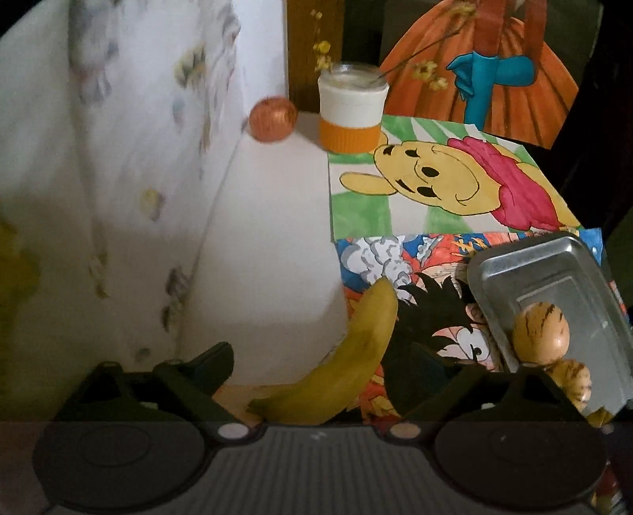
The estimated depth of the spot at (394, 50) from the camera is forty-seven centimetres.
In this image, the depth of the spot at (66, 276) is roughly seven centimetres.
The spot at (97, 116) lies at roughly eight centimetres from the camera.
For the spot at (109, 194) versus the spot at (210, 405), the deeper object is the spot at (109, 194).
The spot at (256, 38) lies at roughly twenty-nine centimetres from the camera.
